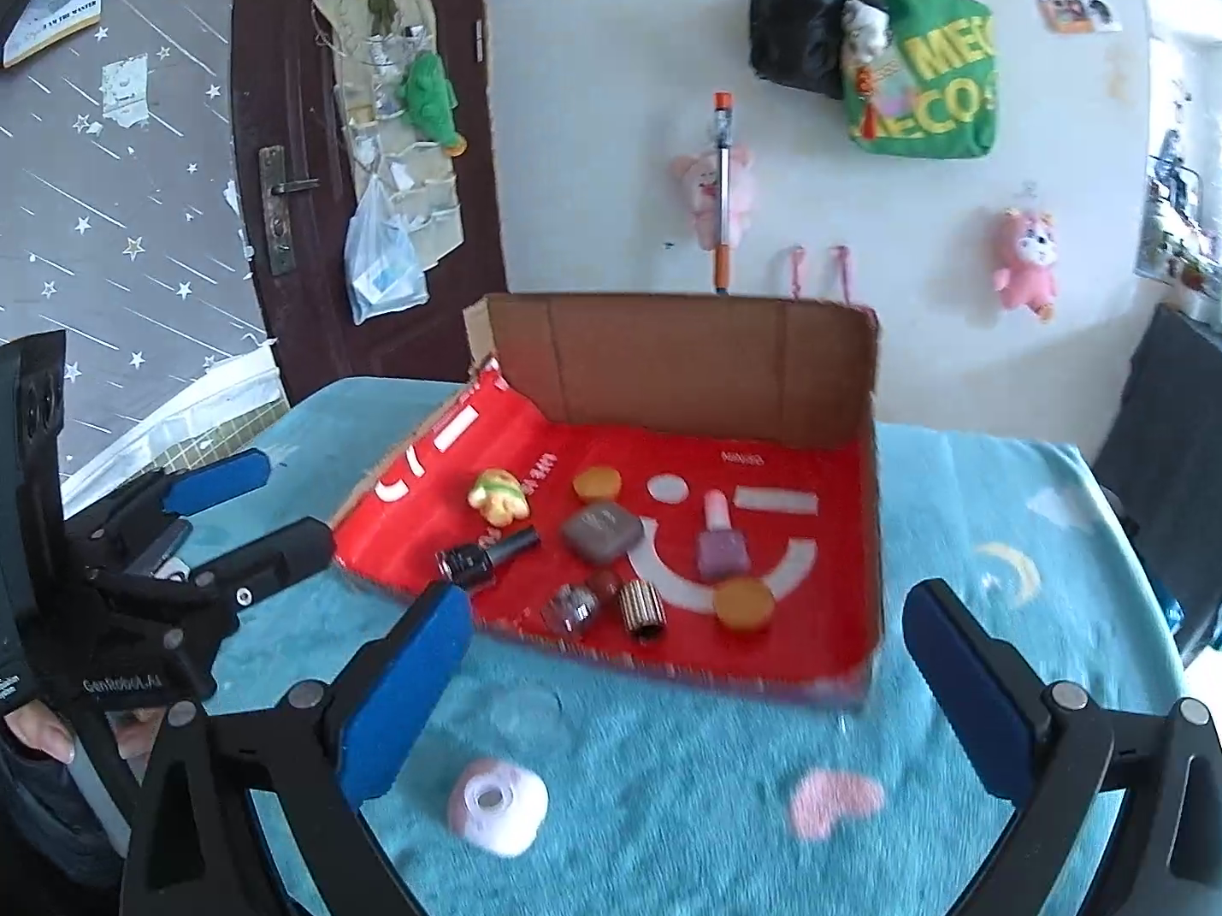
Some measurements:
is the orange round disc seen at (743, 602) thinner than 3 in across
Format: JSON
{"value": true}
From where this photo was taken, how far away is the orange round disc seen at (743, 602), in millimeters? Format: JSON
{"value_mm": 302}
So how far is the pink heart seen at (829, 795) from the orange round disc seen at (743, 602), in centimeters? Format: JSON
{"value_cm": 12.8}
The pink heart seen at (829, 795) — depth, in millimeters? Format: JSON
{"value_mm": 210}
